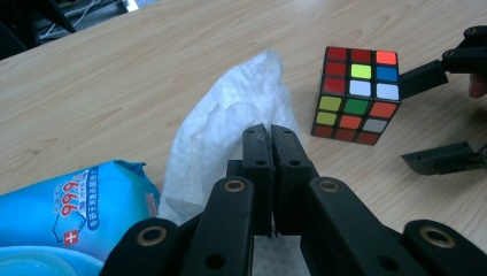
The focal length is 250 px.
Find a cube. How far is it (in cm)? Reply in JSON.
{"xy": [358, 99], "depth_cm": 17.9}
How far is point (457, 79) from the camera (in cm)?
24.8
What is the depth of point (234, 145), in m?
0.122
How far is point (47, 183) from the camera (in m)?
0.149
